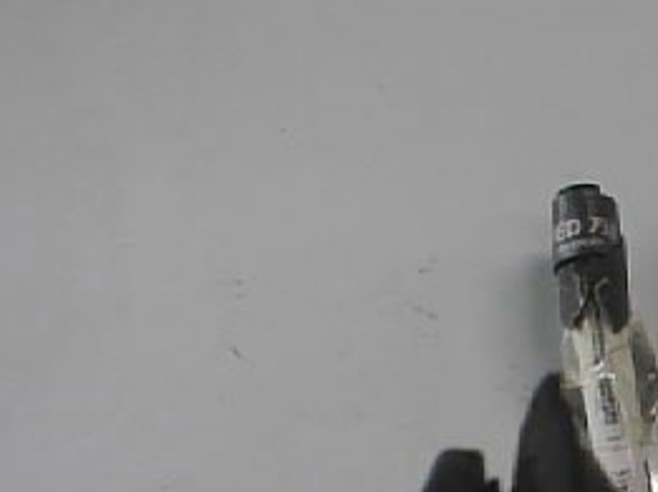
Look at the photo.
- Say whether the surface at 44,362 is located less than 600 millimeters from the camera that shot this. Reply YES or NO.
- YES
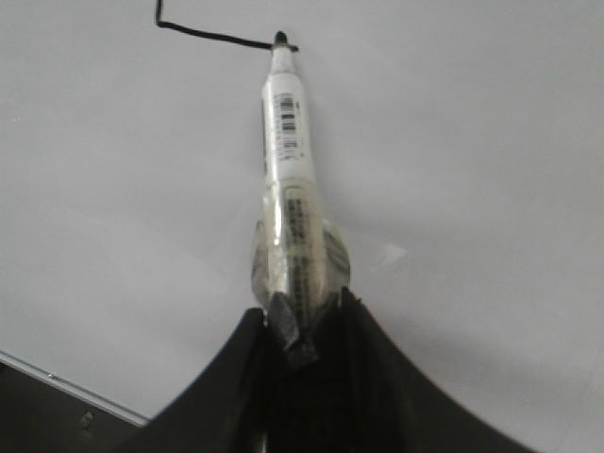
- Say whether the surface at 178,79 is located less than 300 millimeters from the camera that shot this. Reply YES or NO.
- YES
